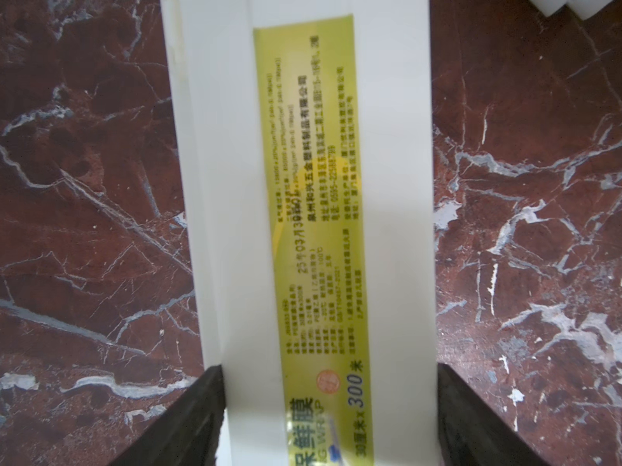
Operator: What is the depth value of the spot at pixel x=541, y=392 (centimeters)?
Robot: 16.4 centimeters.
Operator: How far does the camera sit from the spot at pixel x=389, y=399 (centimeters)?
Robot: 8.5 centimeters.
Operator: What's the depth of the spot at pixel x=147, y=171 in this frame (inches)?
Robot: 7.3 inches.
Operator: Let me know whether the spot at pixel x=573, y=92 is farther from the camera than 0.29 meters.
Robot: No.
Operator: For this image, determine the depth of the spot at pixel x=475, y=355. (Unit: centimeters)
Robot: 16.7 centimeters.
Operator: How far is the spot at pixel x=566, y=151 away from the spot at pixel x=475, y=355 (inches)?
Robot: 5.2 inches.
